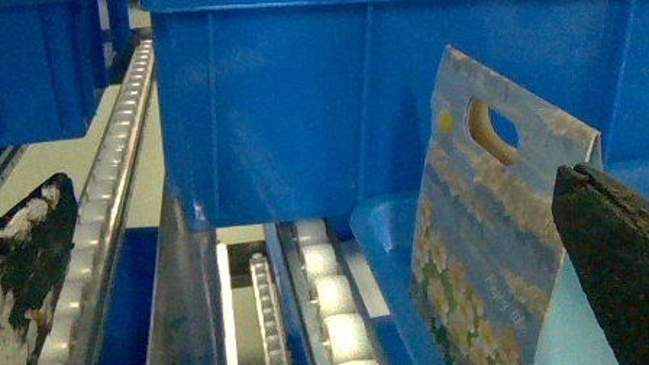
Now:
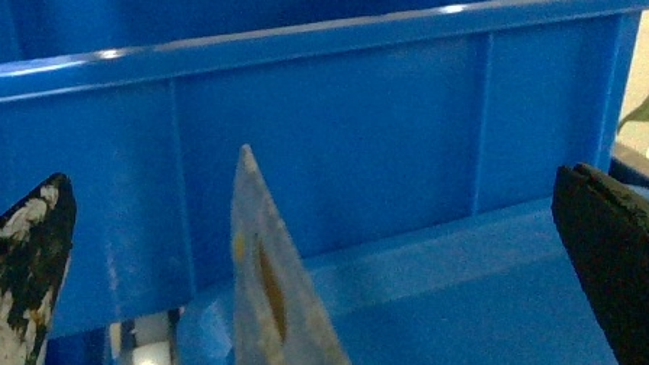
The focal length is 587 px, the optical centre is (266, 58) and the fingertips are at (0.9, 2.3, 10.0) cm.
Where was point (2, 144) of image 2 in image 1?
[230, 47]
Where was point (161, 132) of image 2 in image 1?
[352, 51]
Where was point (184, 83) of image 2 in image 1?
[376, 11]
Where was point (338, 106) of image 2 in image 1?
[497, 45]
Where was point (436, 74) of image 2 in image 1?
[581, 27]
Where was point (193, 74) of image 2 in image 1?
[389, 2]
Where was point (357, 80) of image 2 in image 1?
[515, 24]
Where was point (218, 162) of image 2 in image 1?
[392, 85]
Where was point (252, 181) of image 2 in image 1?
[464, 64]
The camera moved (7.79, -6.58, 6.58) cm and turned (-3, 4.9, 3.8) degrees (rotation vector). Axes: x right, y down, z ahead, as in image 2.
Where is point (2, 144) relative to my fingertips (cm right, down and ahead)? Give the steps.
Match in image 1: (230, 47)
Lens distortion: small
Without the rotation = (230, 47) rotated by (3, -4.9, -3.8) degrees = (177, 20)
Shift in x = 177 - 2 = 175 px
Pixels from centre = 177 - 266 = -89 px
Depth = (focal length · move right - pixels from centre · move ahead) / shift = (587 · 7.79 - (-89) · 6.58) / 175 = (4572.73 - (-585.62)) / 175 = 5158.35 / 175 = 29.5 cm
Right of the camera = (x - centre x) · depth / focal length = (2 - 266) · 29.5 / 587 = -13.3 cm
Down from the camera = (y - centre y) · depth / focal length = (144 - 58) · 29.5 / 587 = 4.3 cm
From the fingertips = (right, down, depth) - fingertips = (-13.3, 4.3, 29.5) - (0.9, 2.3, 10.0) = (-14.2, 2.0, 19.5) cm
Between the fingers? no
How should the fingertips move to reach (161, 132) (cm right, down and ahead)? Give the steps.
Match in image 1: (352, 51)
Lens distortion: small
Without the rotation = (352, 51) rotated by (3, -4.9, -3.8) degrees = (300, 16)
Shift in x = 300 - 161 = 139 px
Pixels from centre = 300 - 266 = 34 px
Depth = (focal length · move right - pixels from centre · move ahead) / shift = (587 · 7.79 - 34 · 6.58) / 139 = (4572.73 - 223.72) / 139 = 4349.01 / 139 = 31.3 cm
Right of the camera = (x - centre x) · depth / focal length = (161 - 266) · 31.3 / 587 = -5.6 cm
Down from the camera = (y - centre y) · depth / focal length = (132 - 58) · 31.3 / 587 = 3.9 cm
From the fingertips = (right, down, depth) - fingertips = (-5.6, 3.9, 31.3) - (0.9, 2.3, 10.0) = (-6.5, 1.6, 21.3) cm
Between the fingers? no
